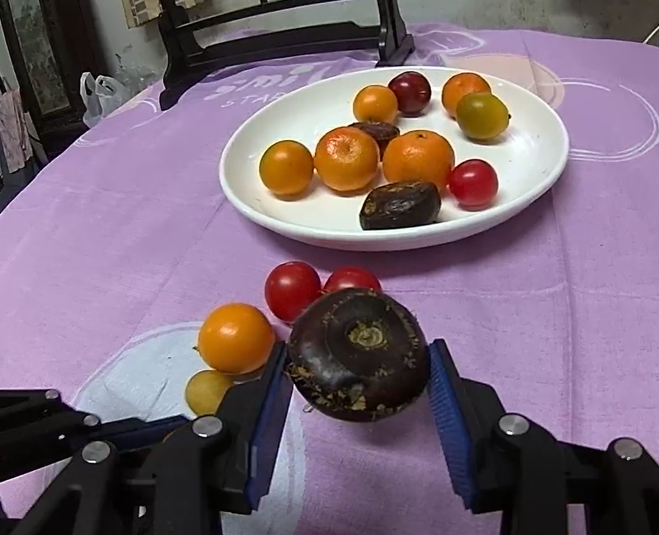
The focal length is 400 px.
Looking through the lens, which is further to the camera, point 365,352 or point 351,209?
point 351,209

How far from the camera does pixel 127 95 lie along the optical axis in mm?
1087

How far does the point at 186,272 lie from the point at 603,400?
0.248m

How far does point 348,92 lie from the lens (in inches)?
13.96

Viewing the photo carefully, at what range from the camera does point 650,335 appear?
0.142 meters

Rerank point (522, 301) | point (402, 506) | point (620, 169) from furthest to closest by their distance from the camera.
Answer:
point (620, 169)
point (522, 301)
point (402, 506)

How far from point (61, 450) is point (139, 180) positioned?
0.306 m

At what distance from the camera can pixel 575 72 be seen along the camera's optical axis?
0.322 meters

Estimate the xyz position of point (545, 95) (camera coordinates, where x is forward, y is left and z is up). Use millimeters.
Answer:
(306, -202, 163)

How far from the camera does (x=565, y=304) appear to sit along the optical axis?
0.563ft

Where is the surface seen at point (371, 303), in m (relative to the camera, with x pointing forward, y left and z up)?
(0.118, -0.012, -0.011)

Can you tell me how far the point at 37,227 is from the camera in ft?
1.161

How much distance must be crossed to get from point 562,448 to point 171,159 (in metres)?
0.400

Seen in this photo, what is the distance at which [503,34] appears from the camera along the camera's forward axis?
17.00 inches

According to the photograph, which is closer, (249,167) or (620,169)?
(620,169)

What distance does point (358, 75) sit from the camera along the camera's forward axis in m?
0.356

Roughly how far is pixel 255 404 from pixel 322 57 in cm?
51.7

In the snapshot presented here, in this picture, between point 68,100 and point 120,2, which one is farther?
point 68,100

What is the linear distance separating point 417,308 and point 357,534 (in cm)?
11.4

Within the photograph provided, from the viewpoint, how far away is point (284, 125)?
0.337 m

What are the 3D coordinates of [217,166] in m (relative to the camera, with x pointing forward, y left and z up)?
(0.337, 0.102, 0.089)

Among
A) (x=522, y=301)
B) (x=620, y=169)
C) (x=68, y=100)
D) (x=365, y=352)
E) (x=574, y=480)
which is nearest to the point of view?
(x=574, y=480)

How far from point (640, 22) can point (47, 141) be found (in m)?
2.370
